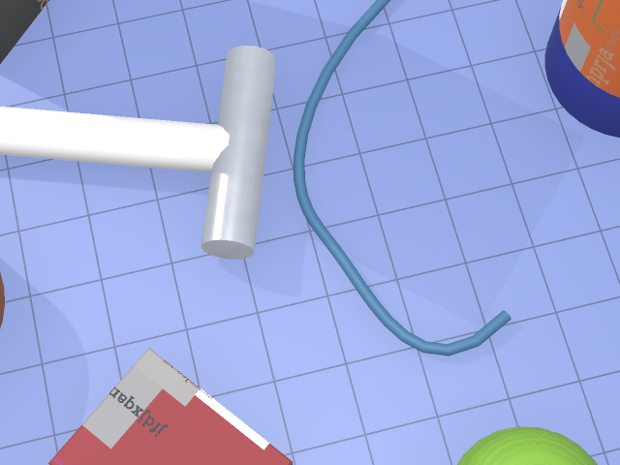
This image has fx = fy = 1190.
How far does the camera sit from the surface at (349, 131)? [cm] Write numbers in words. Sixty-three centimetres.
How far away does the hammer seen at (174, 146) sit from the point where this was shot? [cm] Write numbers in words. Sixty centimetres.
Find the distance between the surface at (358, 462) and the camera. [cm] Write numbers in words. Fifty-seven centimetres.
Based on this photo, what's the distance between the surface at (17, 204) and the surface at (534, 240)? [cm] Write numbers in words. Twenty-seven centimetres.
